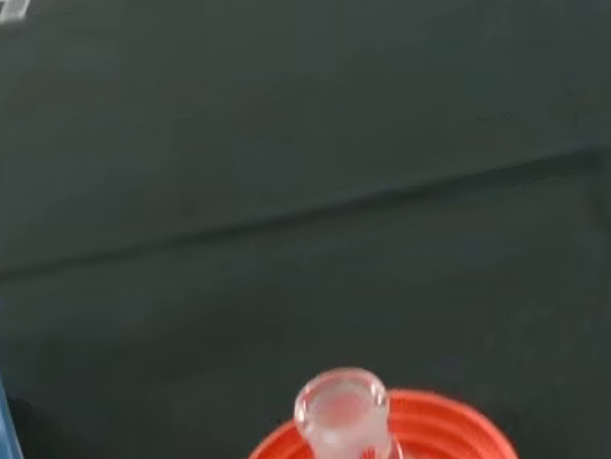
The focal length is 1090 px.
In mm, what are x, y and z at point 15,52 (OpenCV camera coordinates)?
(-191, -116, 739)

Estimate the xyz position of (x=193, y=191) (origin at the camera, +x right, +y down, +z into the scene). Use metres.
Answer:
(-0.058, -0.019, 0.569)

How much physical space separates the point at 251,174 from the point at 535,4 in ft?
0.676

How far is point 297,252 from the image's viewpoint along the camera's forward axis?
0.510 metres

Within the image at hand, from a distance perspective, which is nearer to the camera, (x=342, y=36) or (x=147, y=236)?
(x=147, y=236)

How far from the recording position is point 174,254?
53.0 cm

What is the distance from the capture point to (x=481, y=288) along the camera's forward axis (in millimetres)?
463

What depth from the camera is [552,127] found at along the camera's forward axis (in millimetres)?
543

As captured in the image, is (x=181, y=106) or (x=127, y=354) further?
(x=181, y=106)

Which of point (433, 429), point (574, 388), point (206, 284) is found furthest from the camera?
point (206, 284)

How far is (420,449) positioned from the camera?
1.161ft

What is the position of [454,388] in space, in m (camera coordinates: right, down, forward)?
(0.058, 0.062, 0.422)

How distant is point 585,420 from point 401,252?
129 mm

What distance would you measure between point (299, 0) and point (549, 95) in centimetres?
21.0

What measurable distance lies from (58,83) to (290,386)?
33.1 centimetres

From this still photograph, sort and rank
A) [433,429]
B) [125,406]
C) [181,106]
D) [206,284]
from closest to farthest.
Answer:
[433,429] → [125,406] → [206,284] → [181,106]

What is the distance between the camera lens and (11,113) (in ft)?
2.219

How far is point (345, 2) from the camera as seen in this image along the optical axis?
697 mm

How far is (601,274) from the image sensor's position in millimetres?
454

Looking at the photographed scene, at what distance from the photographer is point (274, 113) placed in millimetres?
611

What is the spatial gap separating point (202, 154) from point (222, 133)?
2.1cm

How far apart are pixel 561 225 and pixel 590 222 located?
0.013m
